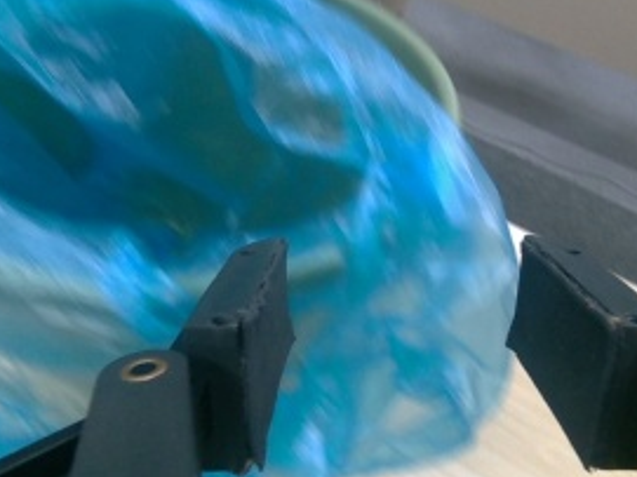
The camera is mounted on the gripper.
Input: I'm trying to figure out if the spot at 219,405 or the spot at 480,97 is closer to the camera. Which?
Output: the spot at 219,405
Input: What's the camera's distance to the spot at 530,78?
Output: 6.2 feet
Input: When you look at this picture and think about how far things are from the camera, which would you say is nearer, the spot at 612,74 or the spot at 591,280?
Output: the spot at 591,280
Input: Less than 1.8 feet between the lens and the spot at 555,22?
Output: no
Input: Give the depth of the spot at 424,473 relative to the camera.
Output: 1.0 feet
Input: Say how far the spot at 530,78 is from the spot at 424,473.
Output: 6.3 feet
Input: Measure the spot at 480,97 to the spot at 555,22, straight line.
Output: 1.4 feet
